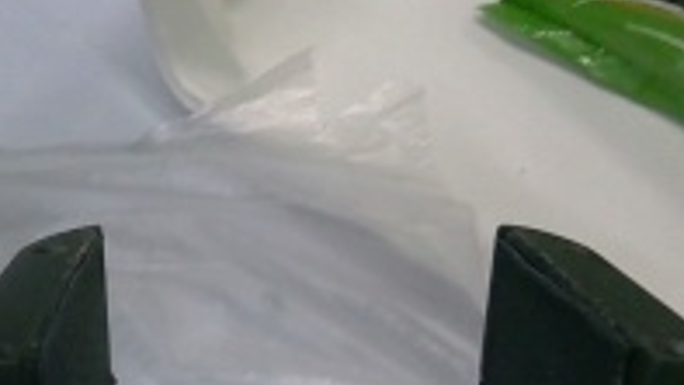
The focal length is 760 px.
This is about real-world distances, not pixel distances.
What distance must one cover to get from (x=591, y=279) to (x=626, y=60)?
16.8 cm

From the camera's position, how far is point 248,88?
0.876ft

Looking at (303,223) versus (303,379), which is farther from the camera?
(303,223)

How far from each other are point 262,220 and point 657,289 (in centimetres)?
11.5

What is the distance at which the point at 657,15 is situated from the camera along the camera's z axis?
0.231 m

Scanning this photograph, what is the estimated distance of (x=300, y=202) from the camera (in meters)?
0.242

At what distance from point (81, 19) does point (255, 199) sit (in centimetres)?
13.5

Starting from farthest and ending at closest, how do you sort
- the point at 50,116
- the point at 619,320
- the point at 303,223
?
1. the point at 50,116
2. the point at 303,223
3. the point at 619,320

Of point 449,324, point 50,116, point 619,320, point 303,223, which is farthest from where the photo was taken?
point 50,116

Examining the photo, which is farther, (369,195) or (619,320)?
(369,195)

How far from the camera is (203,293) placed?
23.4 centimetres

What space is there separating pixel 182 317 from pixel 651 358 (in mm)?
179

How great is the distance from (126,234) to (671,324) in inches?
7.93

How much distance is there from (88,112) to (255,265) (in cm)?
10.4

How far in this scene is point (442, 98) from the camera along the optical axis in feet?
0.838

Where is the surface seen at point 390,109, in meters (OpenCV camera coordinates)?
(0.015, -0.027, 0.256)

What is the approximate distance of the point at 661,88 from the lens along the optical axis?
233 mm

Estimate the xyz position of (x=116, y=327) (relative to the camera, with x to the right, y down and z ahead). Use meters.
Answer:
(-0.073, 0.043, 0.233)

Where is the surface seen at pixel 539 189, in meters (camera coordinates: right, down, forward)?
(0.057, 0.000, 0.231)

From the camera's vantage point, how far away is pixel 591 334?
7.9cm

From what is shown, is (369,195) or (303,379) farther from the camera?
(369,195)

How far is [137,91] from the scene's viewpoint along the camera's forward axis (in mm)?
288

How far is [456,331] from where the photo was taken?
0.209 meters
